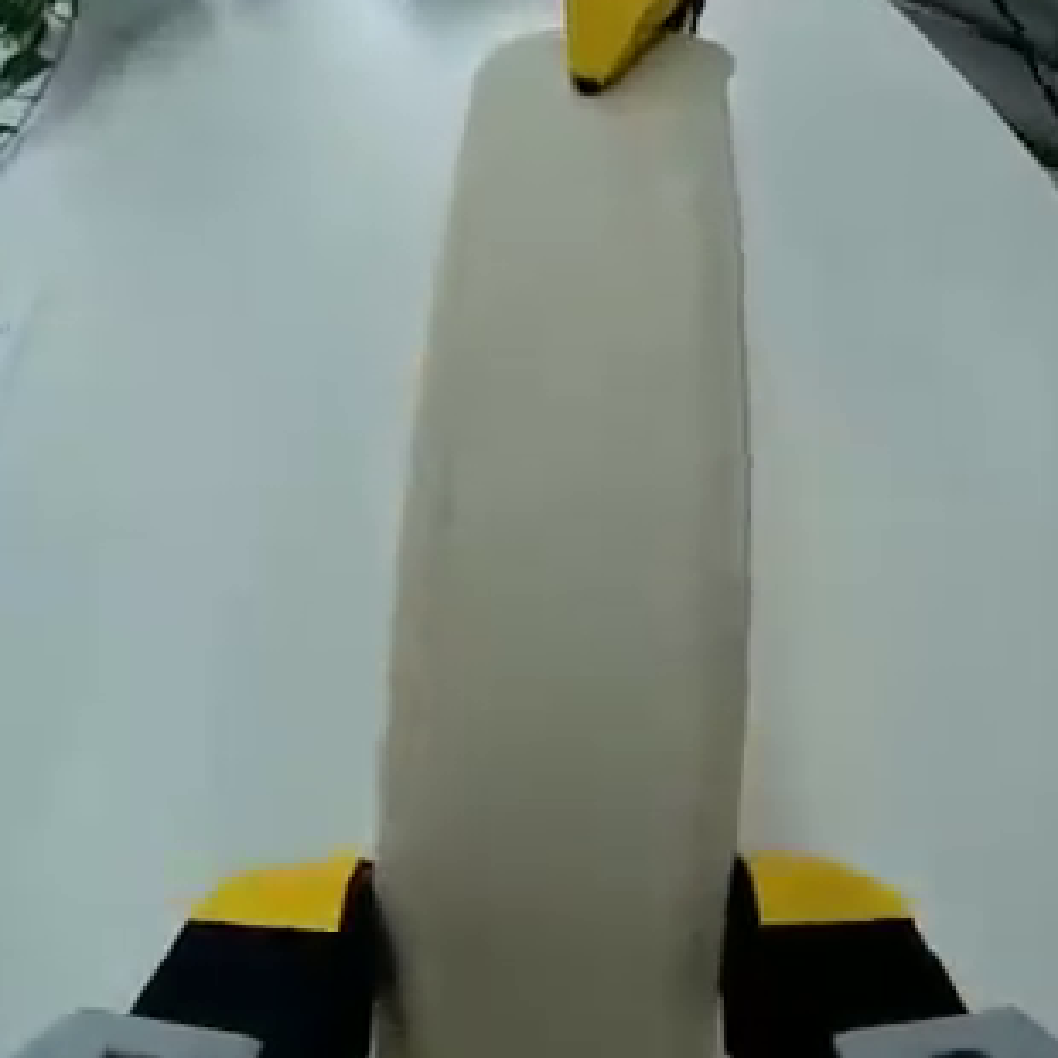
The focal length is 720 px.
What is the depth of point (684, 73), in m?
0.131
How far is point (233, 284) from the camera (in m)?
0.289
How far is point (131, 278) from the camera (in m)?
0.299
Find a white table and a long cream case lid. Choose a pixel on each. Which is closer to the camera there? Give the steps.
White table: pixel (124, 486), depth ≈ 24.3 cm
Long cream case lid: pixel (564, 595), depth ≈ 10.4 cm
Compare the depths: 10.4 < 24.3
Closer to the camera: long cream case lid
